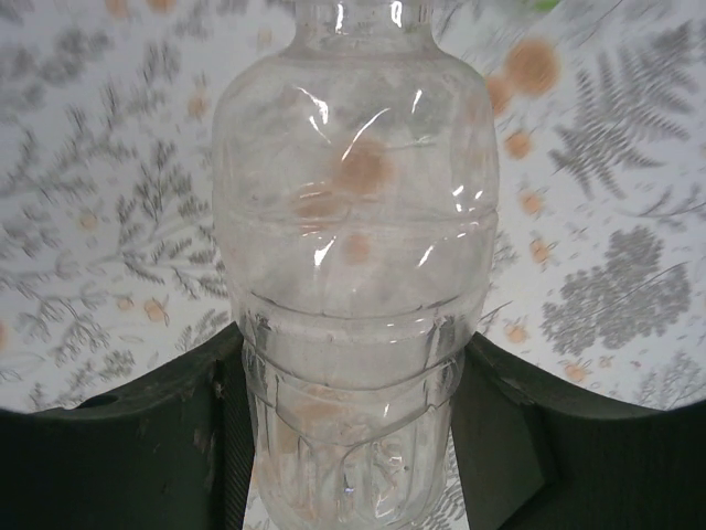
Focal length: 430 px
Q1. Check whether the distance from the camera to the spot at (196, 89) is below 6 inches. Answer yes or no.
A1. no

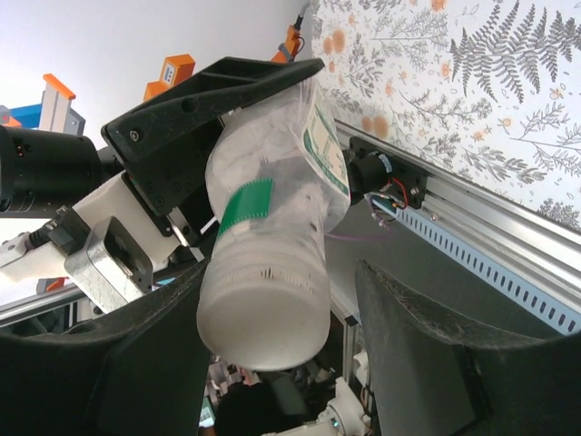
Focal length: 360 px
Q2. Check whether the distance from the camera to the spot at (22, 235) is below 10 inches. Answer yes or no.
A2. yes

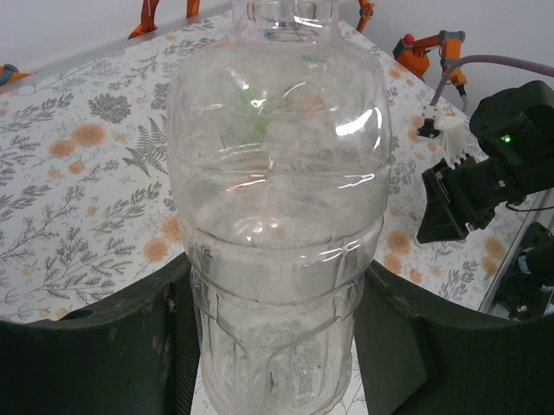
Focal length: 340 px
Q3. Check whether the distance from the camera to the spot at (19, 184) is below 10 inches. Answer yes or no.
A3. no

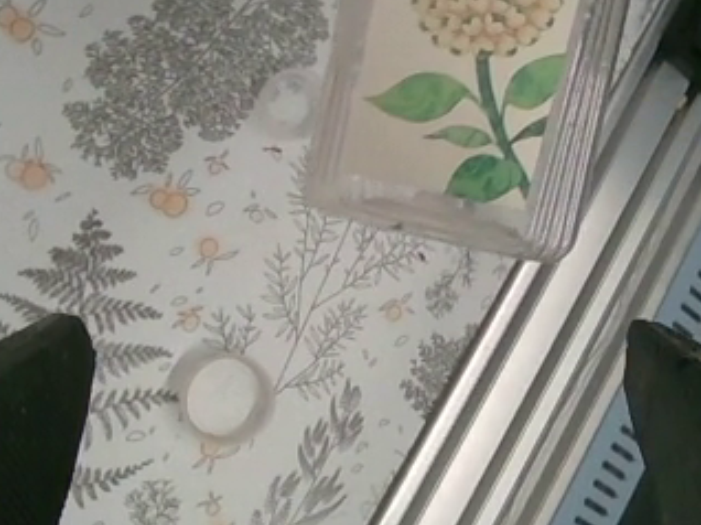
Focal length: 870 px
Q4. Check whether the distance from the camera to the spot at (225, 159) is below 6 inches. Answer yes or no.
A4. no

